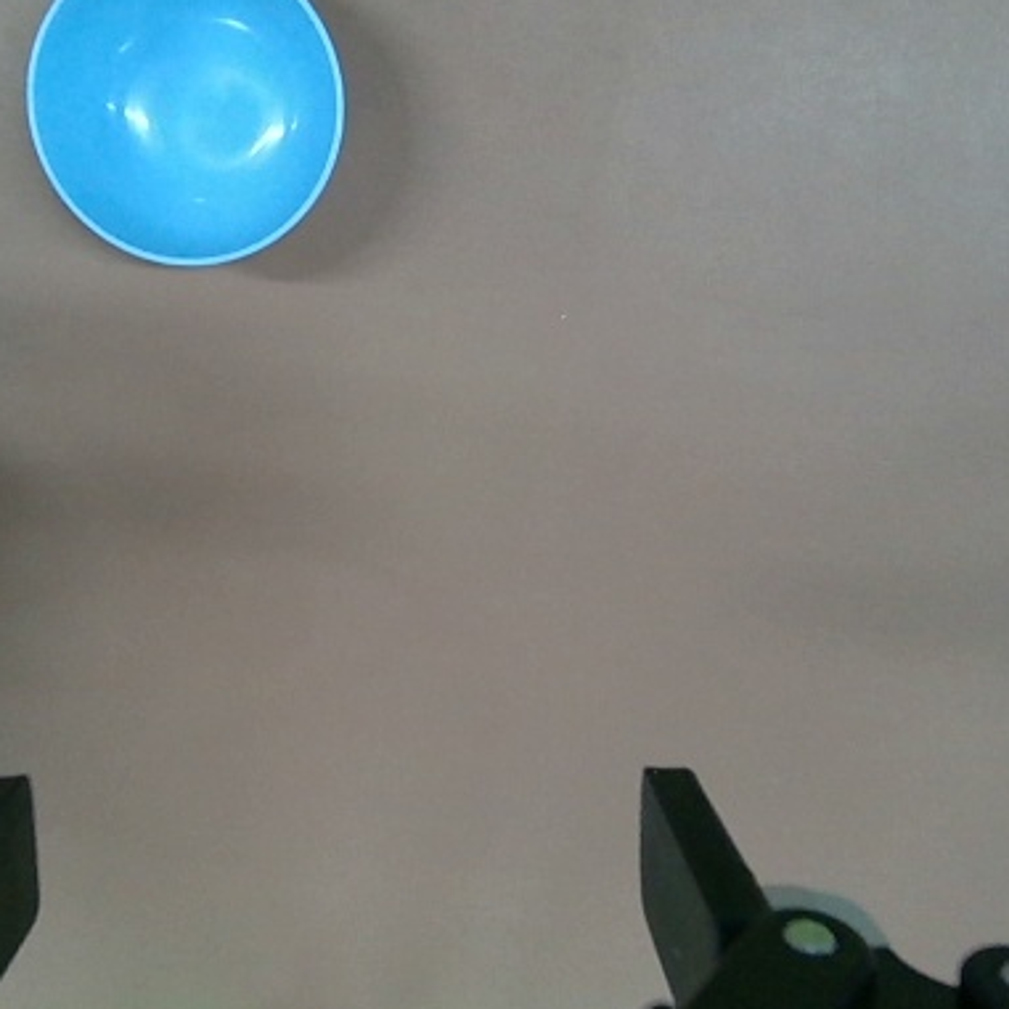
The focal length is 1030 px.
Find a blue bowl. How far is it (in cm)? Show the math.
Pixel: (184, 72)
Opposite edges: (27, 99), (342, 99)
Apparent span = 342 - 27 = 315 px
Actual span ~ 13.4 cm
Distance from the camera = focal length * actual span / apparent span = 1030 * 13.4 / 315 = 43.8 cm
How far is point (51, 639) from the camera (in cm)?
54.8
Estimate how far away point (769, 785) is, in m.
0.55
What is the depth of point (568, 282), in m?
0.50
